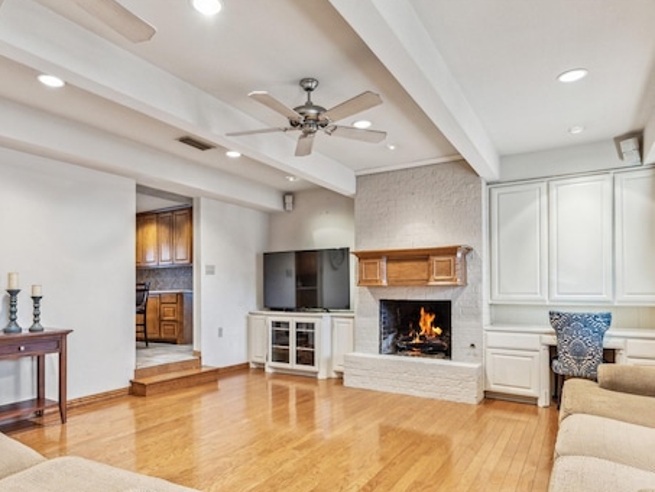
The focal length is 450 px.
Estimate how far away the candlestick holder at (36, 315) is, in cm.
392.4
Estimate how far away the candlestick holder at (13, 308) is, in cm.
380.4
